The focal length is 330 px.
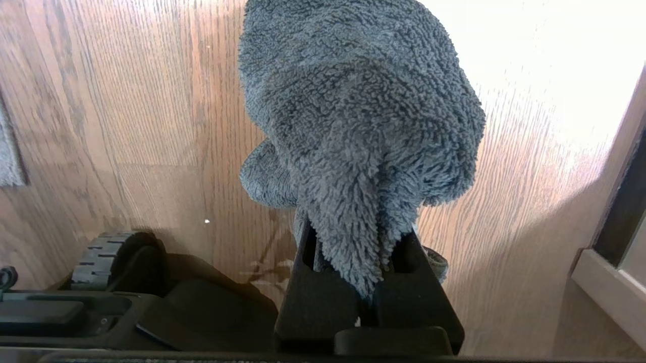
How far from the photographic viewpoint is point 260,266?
21.99 inches

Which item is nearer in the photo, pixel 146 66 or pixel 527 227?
pixel 146 66

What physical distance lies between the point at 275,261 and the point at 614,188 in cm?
54.7

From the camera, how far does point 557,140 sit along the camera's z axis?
1.531ft

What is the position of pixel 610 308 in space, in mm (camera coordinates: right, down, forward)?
(415, 188, 460)

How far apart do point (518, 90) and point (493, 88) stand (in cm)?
3.4

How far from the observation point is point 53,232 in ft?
1.810

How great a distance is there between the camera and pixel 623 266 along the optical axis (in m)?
0.467

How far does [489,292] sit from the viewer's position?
0.571 metres

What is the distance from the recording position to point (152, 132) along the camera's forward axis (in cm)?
47.6

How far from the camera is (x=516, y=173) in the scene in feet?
1.592

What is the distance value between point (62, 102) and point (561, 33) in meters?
0.686

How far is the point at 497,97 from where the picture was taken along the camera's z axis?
17.44 inches

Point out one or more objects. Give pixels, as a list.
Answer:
- cloth [358,116]

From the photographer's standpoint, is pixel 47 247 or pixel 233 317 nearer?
pixel 233 317

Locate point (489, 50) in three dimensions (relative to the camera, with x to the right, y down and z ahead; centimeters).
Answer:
(21.7, -16.8, 42.0)

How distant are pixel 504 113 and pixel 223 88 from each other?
1.289 feet
